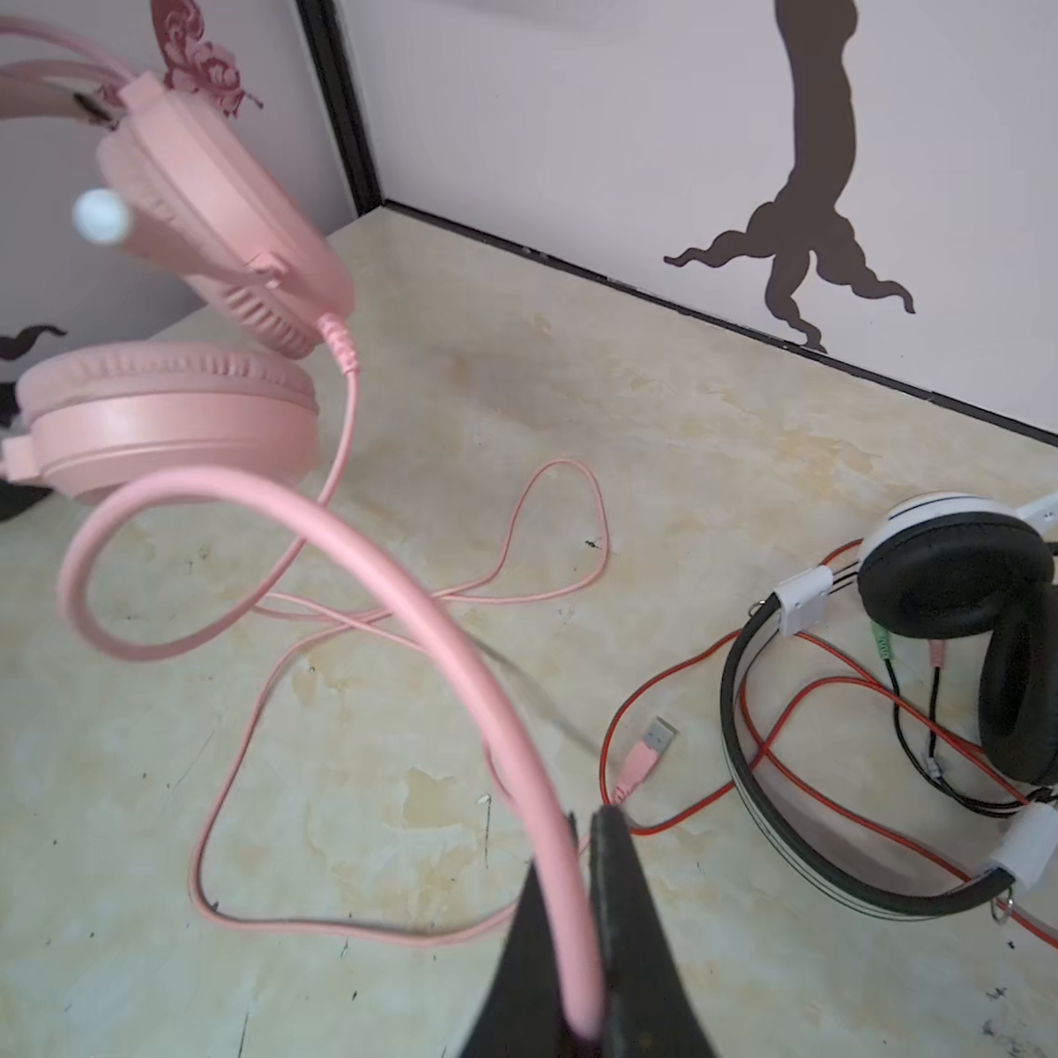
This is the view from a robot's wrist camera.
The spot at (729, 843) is 0.0 centimetres above the table.
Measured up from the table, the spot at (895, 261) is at 7.9 centimetres.
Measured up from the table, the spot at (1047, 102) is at 20.5 centimetres.
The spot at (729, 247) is 5.1 centimetres above the table.
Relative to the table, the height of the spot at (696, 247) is 4.2 centimetres.
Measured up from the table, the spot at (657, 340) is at 0.0 centimetres.
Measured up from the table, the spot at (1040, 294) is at 8.3 centimetres.
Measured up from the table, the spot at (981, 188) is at 14.6 centimetres.
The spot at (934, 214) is 12.1 centimetres above the table.
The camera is 36.1 centimetres above the table.
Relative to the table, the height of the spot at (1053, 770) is 5.7 centimetres.
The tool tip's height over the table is 25.7 centimetres.
